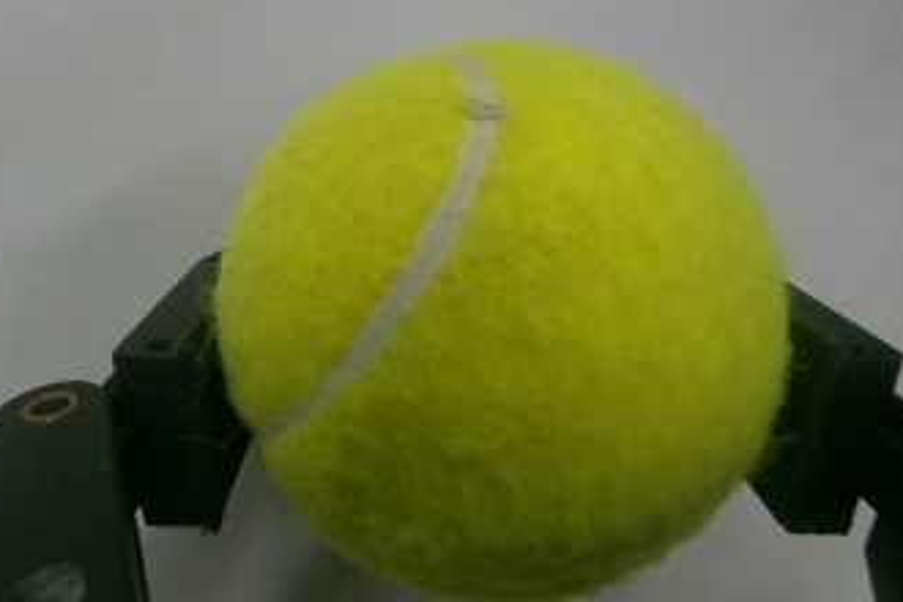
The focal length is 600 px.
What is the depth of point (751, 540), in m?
0.119
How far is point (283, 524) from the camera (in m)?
0.106
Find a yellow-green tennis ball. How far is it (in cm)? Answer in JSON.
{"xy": [502, 294], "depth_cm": 4.0}
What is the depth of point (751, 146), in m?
0.152
